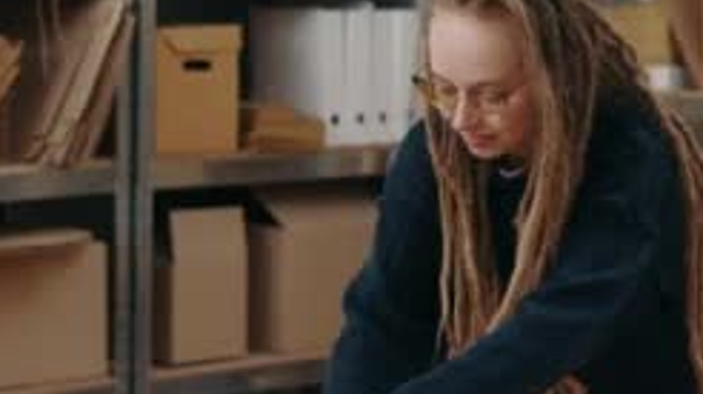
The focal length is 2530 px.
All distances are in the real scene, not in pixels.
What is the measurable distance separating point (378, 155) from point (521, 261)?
2.50m

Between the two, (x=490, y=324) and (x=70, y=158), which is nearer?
(x=490, y=324)

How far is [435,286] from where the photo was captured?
317cm

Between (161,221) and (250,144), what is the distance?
9.9 inches

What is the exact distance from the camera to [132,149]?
5.04m

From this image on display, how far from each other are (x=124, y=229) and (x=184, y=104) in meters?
0.29

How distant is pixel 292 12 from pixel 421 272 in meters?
2.28

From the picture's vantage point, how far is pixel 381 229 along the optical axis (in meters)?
3.17

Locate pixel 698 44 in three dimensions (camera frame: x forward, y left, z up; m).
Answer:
(5.17, -0.71, 0.31)

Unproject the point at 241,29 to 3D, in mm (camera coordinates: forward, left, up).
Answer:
(5316, 231, 352)

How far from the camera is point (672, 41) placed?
5.21m

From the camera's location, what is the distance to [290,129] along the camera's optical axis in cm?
533

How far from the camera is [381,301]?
3.15 metres

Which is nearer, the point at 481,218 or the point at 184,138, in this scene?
the point at 481,218

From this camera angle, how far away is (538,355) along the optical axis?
2842 millimetres

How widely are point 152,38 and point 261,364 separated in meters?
0.74

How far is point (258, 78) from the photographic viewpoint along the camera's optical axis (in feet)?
18.1

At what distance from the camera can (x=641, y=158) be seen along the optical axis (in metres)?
2.97

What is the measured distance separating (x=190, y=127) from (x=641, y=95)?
2.18 metres

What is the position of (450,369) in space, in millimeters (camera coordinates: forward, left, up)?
(2795, -109, -191)

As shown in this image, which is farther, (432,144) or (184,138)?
(184,138)
